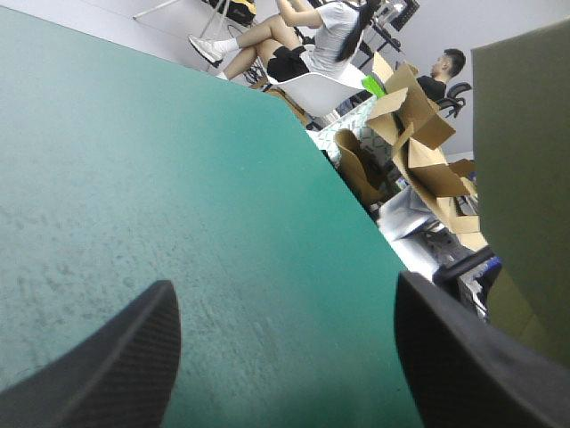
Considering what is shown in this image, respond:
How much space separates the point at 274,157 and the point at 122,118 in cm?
28.9

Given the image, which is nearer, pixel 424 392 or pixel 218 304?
pixel 424 392

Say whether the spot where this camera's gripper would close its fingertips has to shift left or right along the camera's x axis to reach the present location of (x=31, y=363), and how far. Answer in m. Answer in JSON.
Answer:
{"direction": "left", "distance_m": 0.150}

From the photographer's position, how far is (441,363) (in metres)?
0.091

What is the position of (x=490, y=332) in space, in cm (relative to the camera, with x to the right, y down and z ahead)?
(4.0, 2.7, 8.6)

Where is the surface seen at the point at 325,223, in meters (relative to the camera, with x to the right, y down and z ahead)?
(0.071, 0.051, 0.706)

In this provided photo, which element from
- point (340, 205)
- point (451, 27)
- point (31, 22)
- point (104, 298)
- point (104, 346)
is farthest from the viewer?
point (451, 27)

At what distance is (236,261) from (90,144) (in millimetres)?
188

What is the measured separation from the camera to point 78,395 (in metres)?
0.068

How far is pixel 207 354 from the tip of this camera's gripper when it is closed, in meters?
0.270

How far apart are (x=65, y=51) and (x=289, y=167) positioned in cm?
37.7

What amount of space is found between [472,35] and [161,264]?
431.2 cm

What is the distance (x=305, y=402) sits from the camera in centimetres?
40.8

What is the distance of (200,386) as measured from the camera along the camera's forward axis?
33.9cm

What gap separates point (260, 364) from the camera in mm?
399

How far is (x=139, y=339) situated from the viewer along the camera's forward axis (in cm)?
9.1

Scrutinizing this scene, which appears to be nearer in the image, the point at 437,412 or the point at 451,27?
the point at 437,412

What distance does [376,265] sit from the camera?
2.442 feet

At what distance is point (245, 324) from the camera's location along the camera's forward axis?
417 millimetres

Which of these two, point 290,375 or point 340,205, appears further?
point 340,205

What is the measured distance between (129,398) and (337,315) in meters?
0.487

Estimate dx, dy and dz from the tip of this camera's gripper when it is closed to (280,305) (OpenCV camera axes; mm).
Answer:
(-2, 91, 357)

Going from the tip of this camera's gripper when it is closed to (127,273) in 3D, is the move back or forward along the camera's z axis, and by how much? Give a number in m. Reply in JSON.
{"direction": "forward", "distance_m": 0.239}

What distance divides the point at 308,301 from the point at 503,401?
1.522 feet

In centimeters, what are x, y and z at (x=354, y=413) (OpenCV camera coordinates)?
(7.3, 22.3, 44.7)

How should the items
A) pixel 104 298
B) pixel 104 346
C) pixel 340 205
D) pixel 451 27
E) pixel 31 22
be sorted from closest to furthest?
pixel 104 346 < pixel 104 298 < pixel 31 22 < pixel 340 205 < pixel 451 27

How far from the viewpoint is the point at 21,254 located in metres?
0.306
